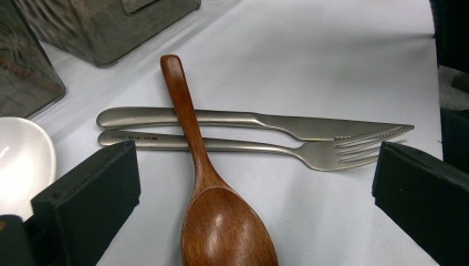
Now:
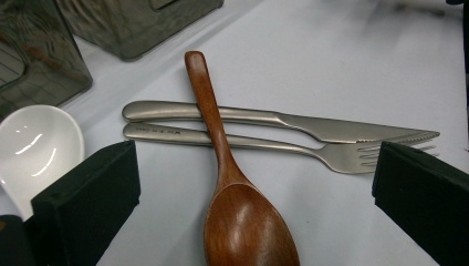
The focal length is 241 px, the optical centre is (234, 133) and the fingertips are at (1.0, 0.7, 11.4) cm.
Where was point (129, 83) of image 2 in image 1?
[105, 90]
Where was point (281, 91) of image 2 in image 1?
[259, 91]
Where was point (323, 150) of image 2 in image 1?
[301, 148]
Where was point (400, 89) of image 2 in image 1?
[376, 85]
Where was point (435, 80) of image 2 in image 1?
[409, 75]
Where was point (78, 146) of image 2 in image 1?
[49, 158]
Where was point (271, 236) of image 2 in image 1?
[250, 238]
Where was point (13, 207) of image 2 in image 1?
out of view
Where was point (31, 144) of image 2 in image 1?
out of view
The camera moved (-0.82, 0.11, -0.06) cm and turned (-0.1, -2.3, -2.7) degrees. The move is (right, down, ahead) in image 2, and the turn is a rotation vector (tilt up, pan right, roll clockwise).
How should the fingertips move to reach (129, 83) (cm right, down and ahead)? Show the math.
In image 1: (105, 90)
Lens distortion: small, but there's too little parallax to triangulate reliably
Depth ~ 19.0 cm
Right of the camera = (x - centre x) * depth / focal length = (129 - 234) * 19.0 / 241 = -8.3 cm
Down from the camera = (y - centre y) * depth / focal length = (83 - 133) * 19.0 / 241 = -3.9 cm
From the fingertips = (right, down, depth) - fingertips = (-8.3, -3.9, 19.0) - (1.0, 0.7, 11.4) = (-9.3, -4.6, 7.6) cm
Between the fingers? no
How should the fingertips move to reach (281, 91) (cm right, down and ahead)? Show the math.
In image 1: (259, 91)
Lens distortion: small
Corrected for the turn = (259, 91) rotated by (0.1, 2.3, 2.7) degrees = (271, 92)
Shift in x = 271 - 281 = -10 px
Pixels from centre = 271 - 234 = 37 px
Depth = (focal length * move right - pixels from centre * move ahead) / shift = (241 * (-0.82) - 37 * (-0.06)) / (-10) = (-197.62 - (-2.22)) / (-10) = -195.4 / (-10) = 19.5 cm
Right of the camera = (x - centre x) * depth / focal length = (281 - 234) * 19.5 / 241 = 3.8 cm
Down from the camera = (y - centre y) * depth / focal length = (91 - 133) * 19.5 / 241 = -3.4 cm
From the fingertips = (right, down, depth) - fingertips = (3.8, -3.4, 19.5) - (1.0, 0.7, 11.4) = (2.8, -4.1, 8.1) cm
Between the fingers? no
